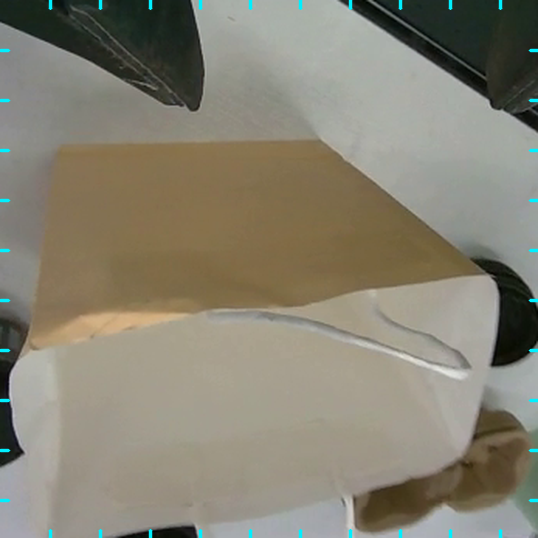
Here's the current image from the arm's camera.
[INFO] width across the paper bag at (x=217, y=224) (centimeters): 21.6
